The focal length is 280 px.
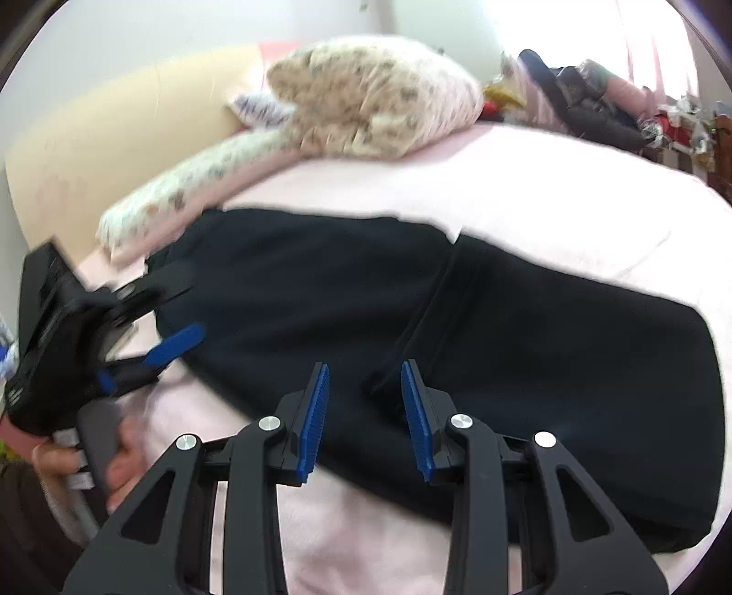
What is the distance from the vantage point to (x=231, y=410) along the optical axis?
172 millimetres

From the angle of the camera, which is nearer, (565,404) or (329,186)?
(565,404)

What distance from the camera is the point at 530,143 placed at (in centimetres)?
64.2

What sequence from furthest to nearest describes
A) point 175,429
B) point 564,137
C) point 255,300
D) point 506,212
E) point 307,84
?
point 564,137
point 307,84
point 506,212
point 255,300
point 175,429

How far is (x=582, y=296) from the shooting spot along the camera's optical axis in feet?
0.53

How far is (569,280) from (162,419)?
0.33m

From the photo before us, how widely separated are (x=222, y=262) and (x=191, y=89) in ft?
3.17

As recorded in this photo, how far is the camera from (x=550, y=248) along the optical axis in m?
0.27

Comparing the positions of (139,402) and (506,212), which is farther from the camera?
(506,212)

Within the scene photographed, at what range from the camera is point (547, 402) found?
137 mm

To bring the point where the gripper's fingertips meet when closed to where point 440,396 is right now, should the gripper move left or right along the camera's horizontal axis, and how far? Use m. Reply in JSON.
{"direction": "right", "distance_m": 0.025}

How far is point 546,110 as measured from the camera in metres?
1.41

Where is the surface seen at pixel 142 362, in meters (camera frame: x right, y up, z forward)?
(-0.176, -0.051, 0.167)

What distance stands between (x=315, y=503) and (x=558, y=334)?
18.5 cm

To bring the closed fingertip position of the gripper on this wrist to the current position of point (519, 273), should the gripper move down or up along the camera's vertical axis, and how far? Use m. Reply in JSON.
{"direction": "up", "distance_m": 0.053}

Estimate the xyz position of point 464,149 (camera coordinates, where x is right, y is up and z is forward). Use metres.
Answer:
(0.252, 0.378, 0.620)

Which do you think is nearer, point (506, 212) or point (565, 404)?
point (565, 404)

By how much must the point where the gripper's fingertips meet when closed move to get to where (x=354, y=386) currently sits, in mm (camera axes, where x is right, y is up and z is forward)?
(-8, -19, 42)

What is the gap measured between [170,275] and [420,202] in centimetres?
35.5

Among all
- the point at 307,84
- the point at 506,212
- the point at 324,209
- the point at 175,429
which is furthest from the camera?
the point at 307,84

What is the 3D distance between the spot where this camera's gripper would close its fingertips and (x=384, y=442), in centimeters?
4.3

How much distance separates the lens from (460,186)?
1.402 feet

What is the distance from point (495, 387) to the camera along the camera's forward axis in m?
0.15

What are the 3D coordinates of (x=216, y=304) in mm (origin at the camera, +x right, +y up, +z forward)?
(-147, -6, 252)

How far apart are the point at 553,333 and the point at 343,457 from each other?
0.510 feet

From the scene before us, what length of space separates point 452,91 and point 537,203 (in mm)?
498

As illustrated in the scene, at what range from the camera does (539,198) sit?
14.32 inches
